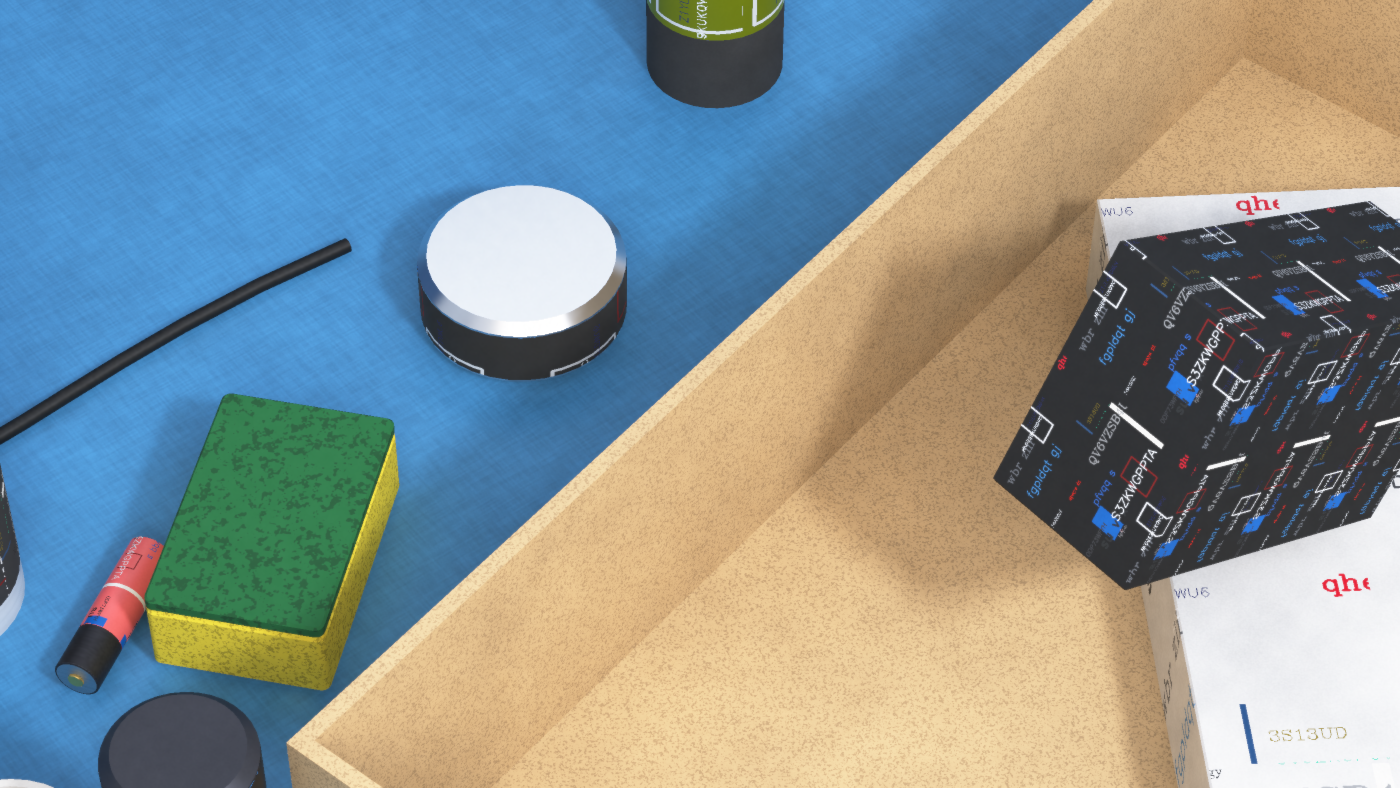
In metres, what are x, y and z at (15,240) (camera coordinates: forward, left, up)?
(1.522, 0.287, 0.064)

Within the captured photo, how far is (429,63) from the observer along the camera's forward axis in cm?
159.5

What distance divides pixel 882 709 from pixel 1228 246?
23.4 centimetres

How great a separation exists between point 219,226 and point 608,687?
11.66 inches

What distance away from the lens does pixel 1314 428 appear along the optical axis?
125.4cm

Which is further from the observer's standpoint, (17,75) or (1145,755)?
(17,75)

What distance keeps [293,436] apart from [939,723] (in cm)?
27.2

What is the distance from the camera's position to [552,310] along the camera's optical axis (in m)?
1.449

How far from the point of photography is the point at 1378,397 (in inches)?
50.35

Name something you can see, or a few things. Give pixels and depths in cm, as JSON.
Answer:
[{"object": "box", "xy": [1221, 394], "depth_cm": 119.0}, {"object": "battery", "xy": [110, 619], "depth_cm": 136.6}]

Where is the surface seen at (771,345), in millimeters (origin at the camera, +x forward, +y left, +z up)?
(1343, -26, 18)

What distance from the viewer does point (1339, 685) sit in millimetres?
1299

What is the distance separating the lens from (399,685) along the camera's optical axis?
1234 mm

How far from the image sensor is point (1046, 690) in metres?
1.365

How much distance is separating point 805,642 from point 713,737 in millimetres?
57

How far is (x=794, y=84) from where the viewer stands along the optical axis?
1.587 metres

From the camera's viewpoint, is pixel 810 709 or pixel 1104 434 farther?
pixel 810 709

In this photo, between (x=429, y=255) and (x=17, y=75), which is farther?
(x=17, y=75)
